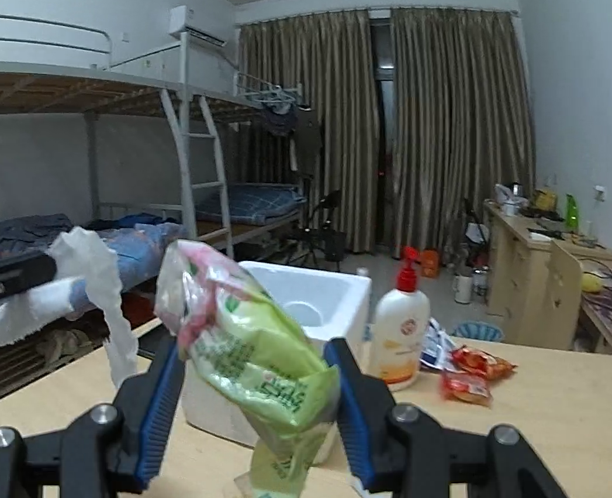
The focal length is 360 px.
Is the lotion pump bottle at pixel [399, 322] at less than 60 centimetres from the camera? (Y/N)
Y

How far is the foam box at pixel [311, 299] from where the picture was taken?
Looks like 45 centimetres.

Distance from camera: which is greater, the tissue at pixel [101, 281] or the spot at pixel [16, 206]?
The spot at pixel [16, 206] is farther.

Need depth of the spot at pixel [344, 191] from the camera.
379 centimetres or so.

